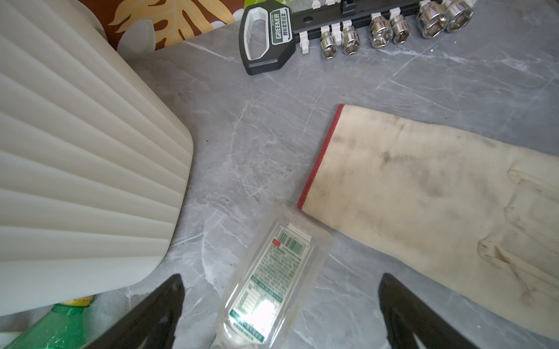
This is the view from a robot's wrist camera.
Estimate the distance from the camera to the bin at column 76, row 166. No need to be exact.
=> Approximately 127 millimeters.
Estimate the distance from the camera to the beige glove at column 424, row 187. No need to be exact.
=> Approximately 184 millimeters.
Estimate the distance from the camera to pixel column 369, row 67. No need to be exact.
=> Approximately 257 millimeters.
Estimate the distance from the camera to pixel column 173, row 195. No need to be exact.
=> Approximately 218 millimeters.
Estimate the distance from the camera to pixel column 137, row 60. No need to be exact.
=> Approximately 368 millimeters.
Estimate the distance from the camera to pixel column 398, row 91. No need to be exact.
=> Approximately 238 millimeters.
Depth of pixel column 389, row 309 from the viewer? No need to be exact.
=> Approximately 80 millimeters.
